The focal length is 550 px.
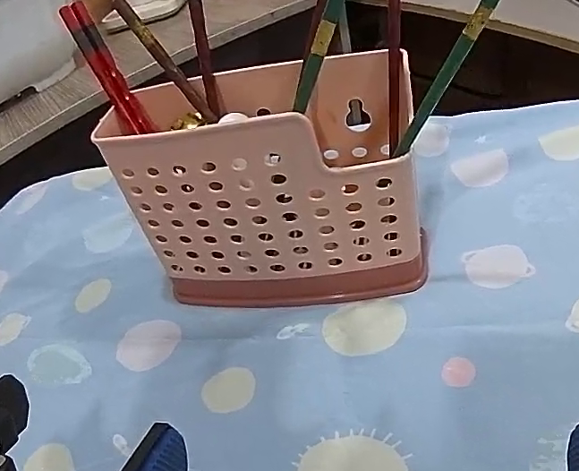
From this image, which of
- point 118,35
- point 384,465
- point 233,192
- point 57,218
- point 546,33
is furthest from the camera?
point 118,35

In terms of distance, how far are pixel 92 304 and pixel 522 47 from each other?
2.317ft

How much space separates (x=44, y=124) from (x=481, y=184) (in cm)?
51.4

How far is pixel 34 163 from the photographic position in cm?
67.4

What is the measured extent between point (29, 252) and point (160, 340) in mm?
215

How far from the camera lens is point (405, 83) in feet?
1.007

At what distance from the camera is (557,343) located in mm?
294

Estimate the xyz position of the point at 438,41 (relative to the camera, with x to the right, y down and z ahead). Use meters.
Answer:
(0.251, -0.347, 0.916)

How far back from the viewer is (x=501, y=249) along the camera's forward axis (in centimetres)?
36.3

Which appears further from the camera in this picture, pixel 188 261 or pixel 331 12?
pixel 188 261

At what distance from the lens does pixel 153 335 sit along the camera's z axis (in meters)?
0.387

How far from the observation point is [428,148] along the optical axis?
46.3 cm

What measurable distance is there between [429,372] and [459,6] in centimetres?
61.3

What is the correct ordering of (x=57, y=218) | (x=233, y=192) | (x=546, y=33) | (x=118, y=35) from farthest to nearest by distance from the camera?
1. (x=118, y=35)
2. (x=546, y=33)
3. (x=57, y=218)
4. (x=233, y=192)

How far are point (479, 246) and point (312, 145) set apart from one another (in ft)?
0.503

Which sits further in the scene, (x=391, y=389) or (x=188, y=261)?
(x=188, y=261)

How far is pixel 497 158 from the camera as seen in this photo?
0.433 metres

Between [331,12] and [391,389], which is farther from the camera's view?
[391,389]

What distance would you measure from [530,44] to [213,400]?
0.709 m

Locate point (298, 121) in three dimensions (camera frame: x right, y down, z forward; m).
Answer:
(0.004, -0.059, 0.283)

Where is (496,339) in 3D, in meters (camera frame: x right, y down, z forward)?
(0.122, 0.062, 0.310)

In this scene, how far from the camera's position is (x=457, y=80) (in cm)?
94.3

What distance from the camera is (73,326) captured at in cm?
41.4
